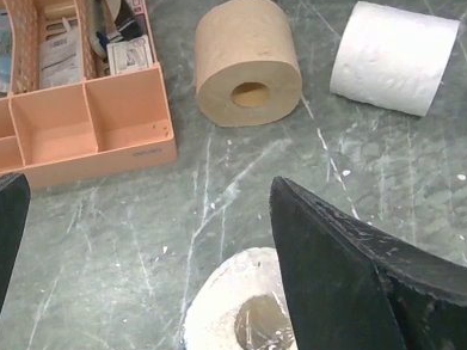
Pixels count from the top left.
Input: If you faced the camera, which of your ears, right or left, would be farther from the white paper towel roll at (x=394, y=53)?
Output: Right.
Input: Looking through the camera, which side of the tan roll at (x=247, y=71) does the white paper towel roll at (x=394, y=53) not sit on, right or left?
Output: Left.
